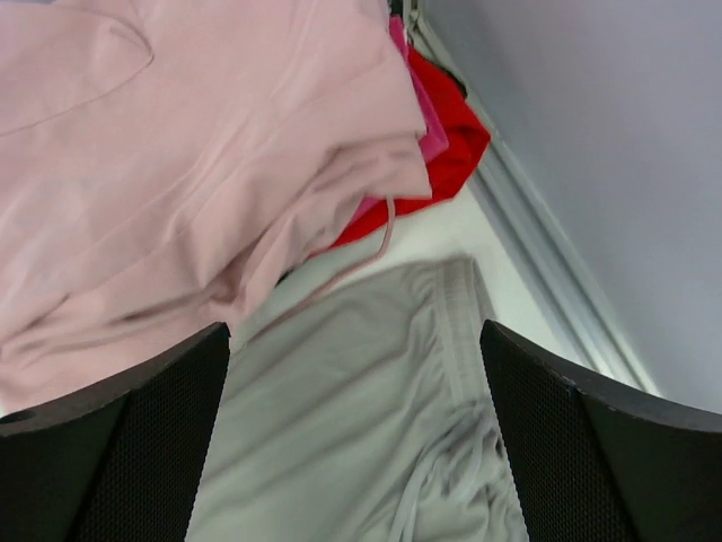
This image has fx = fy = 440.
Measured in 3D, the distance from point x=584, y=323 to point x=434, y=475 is 193 mm.
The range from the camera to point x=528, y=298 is 382 mm.
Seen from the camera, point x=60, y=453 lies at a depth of 65 mm.
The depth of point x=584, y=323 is 399 mm.
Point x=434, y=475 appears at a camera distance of 342 mm.
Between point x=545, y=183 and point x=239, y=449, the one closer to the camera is point x=239, y=449.
